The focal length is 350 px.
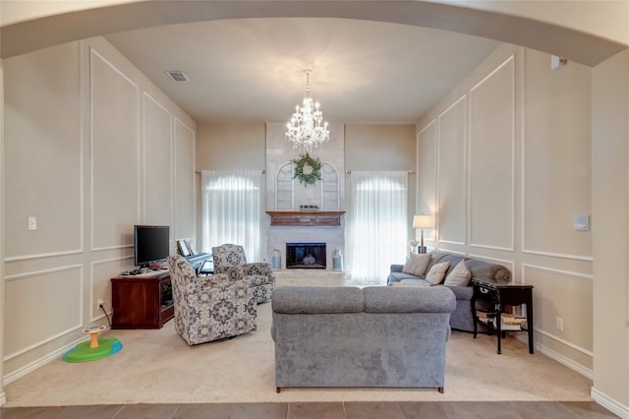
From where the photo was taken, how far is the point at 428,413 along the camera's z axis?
2346 millimetres

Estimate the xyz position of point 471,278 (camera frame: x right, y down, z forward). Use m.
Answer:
(1.84, 0.81, 4.06)

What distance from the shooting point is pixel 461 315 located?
3.93 meters

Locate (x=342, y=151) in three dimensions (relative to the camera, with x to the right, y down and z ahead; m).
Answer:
(0.60, -1.24, 7.48)

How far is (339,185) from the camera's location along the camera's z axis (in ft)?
24.5

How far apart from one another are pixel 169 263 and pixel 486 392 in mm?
3173

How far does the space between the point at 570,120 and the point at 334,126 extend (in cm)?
482

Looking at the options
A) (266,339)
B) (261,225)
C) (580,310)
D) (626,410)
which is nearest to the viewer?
(626,410)

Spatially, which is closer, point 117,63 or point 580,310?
point 580,310

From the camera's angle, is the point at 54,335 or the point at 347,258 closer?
the point at 54,335

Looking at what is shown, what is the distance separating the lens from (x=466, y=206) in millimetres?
5066

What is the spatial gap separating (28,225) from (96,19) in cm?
190

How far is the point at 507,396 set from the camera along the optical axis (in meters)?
2.58

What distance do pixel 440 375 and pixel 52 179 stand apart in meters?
3.82

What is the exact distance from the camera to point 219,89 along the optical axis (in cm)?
555

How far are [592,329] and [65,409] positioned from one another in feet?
13.5

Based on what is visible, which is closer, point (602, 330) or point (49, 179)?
point (602, 330)

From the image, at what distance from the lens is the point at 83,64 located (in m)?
3.71

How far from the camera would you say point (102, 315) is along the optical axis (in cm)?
400

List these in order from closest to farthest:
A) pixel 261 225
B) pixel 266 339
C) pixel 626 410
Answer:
pixel 626 410
pixel 266 339
pixel 261 225

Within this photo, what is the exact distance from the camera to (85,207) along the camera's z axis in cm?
372

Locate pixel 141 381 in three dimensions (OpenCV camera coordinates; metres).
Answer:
(-1.42, 1.40, 2.83)

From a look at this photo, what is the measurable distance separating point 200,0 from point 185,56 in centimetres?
251
